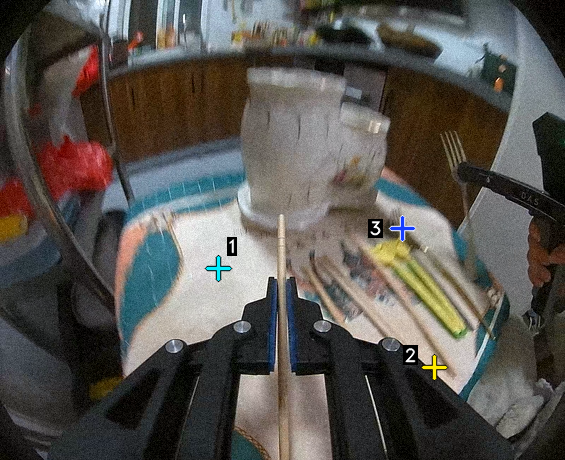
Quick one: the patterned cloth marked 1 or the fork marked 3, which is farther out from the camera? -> The fork.
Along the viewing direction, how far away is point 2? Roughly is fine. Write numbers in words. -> Twelve centimetres.
